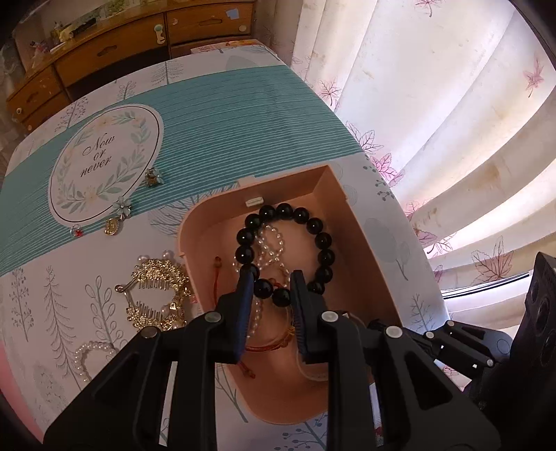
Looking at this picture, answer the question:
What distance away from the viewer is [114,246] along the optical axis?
0.17 metres

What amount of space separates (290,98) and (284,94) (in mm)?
12

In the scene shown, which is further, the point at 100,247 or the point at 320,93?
the point at 320,93

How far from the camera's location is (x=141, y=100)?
250 millimetres

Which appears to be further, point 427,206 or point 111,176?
point 427,206

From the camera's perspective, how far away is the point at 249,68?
0.30 meters

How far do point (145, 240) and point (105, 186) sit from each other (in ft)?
0.31

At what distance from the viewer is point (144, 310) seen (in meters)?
0.15

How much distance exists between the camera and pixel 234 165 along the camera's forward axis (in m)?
0.22

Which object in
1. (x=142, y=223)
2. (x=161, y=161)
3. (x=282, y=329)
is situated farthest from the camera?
(x=161, y=161)

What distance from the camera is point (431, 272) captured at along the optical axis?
0.20 m

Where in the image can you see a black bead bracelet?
(321, 239)

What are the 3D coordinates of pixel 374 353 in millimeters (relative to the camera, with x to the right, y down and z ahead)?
(38, 51, 61)

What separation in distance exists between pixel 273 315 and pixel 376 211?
15.5 cm

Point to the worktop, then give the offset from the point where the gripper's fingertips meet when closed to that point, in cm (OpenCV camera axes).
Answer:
[243, 115], offset (-3.6, -16.8, 12.1)

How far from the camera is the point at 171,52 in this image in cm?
57.9

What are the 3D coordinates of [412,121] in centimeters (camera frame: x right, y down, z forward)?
(24.2, -16.6, 28.1)

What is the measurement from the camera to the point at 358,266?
0.17 metres

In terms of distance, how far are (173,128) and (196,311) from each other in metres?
0.21
